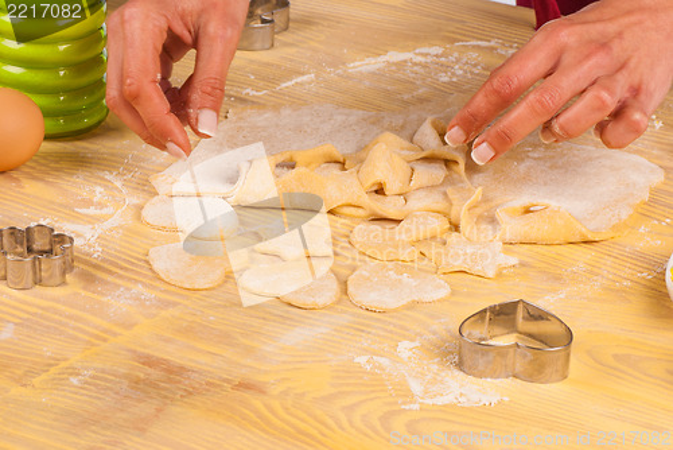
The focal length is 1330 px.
Prompt: Distance from camera: which is greater, the metal cookie cutter at pixel column 514, row 344 or the spot at column 61, row 209?
A. the spot at column 61, row 209
B. the metal cookie cutter at pixel column 514, row 344
Response: A

Prompt: Distance from camera: which is greater, the spot at column 354, row 121 or the spot at column 594, row 375?
A. the spot at column 354, row 121
B. the spot at column 594, row 375
Response: A

Prompt: What is the distance between the camera and the dough scrap at pixel column 421, row 150?
A. 85.5 centimeters
B. 300.7 centimeters
C. 160.4 centimeters
D. 563.8 centimeters
Response: A

Prompt: How much distance lies between the spot at column 354, row 121 and the spot at column 275, row 89, point to point?
A. 9.7 centimeters
B. 13.7 centimeters
C. 6.9 centimeters
Response: A

Prompt: What's the camera depth reading for the spot at column 275, row 89?
A. 247.5 centimeters
B. 155.8 centimeters
C. 98.1 centimeters
D. 61.8 centimeters
Response: C

